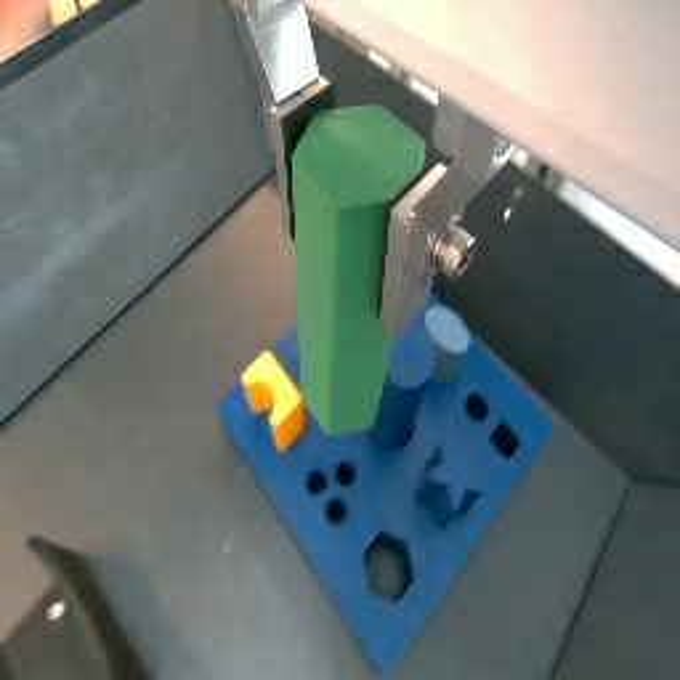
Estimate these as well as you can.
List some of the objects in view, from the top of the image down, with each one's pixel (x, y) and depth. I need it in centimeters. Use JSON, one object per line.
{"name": "blue cylinder", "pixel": [410, 362], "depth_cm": 30.3}
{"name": "yellow arch block", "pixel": [266, 386], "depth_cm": 35.9}
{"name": "blue board with holes", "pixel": [386, 535], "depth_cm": 36.0}

